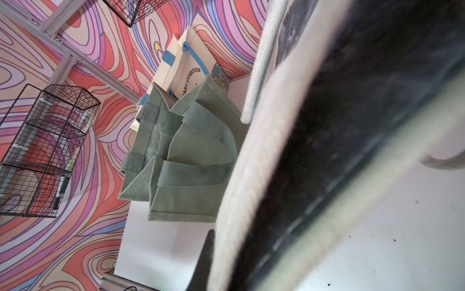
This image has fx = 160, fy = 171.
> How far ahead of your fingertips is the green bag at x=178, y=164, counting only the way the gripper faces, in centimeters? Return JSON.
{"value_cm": 17.4}
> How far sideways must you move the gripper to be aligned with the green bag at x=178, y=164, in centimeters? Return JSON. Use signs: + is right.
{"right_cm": -8.2}
